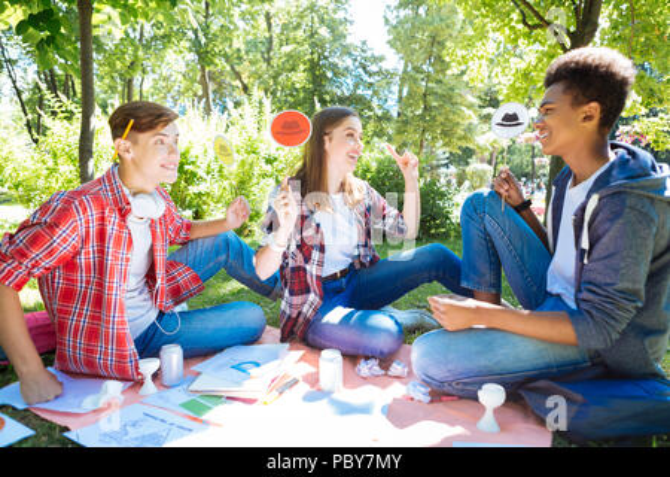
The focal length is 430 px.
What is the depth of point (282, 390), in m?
2.25
